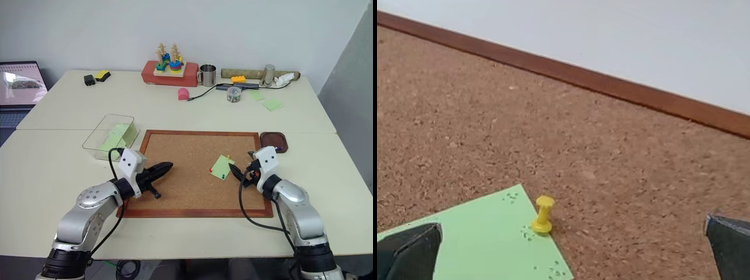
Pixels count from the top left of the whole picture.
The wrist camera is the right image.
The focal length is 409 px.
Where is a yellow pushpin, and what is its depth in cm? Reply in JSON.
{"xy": [543, 214], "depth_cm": 14.8}
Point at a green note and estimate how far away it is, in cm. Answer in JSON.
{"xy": [462, 263], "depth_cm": 14.3}
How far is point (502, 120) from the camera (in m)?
0.209
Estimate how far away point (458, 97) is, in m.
0.227
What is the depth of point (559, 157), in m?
0.185
